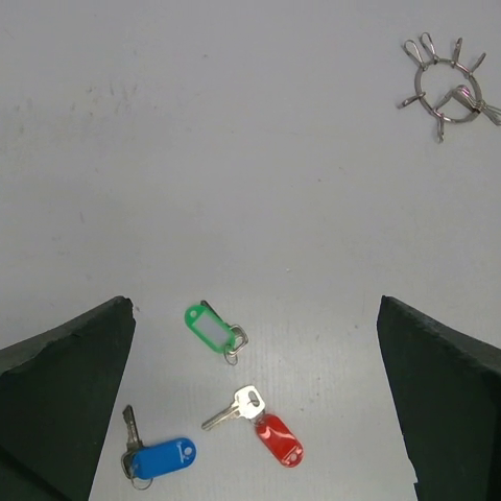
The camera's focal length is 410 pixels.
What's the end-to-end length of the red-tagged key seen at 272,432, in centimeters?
around 4.9cm
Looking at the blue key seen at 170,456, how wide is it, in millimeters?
around 22mm
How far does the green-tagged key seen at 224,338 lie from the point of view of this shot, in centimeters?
around 34.3cm
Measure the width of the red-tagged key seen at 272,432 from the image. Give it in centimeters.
around 2.1cm
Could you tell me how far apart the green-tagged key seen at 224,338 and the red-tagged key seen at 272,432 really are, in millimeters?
around 85mm
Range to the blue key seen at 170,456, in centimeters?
around 31.2cm
